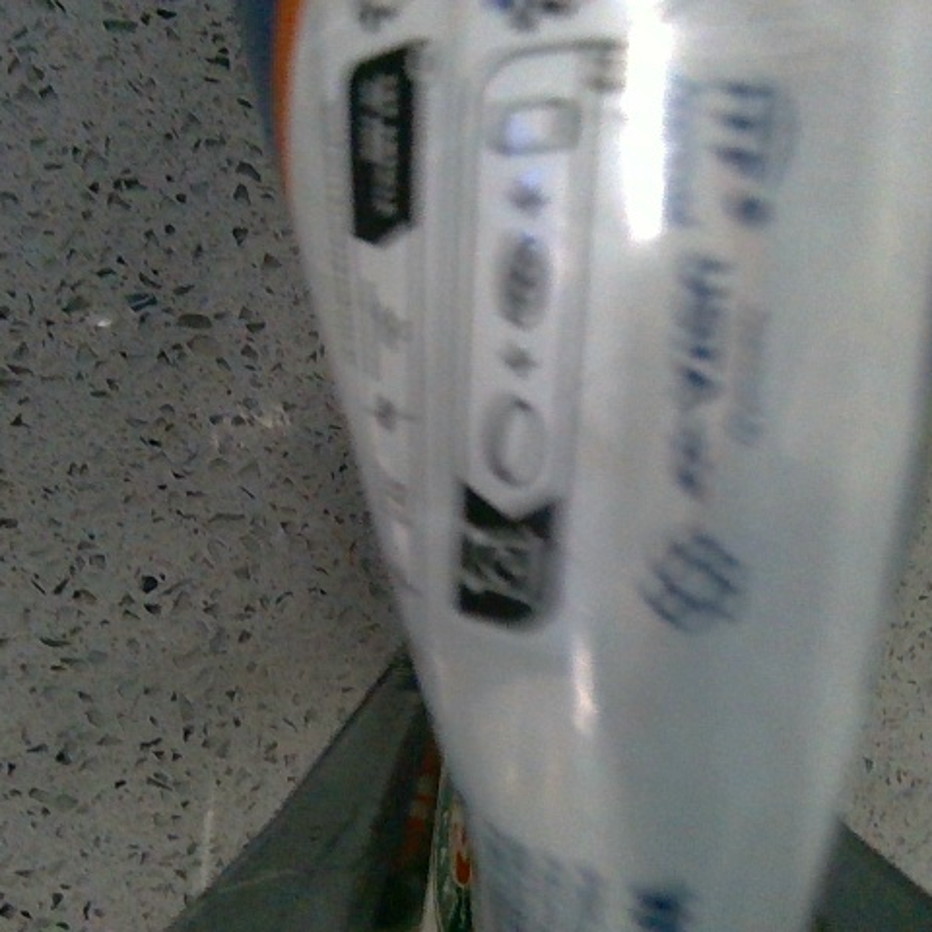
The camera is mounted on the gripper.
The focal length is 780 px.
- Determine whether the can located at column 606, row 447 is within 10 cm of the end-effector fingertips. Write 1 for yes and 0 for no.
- 1
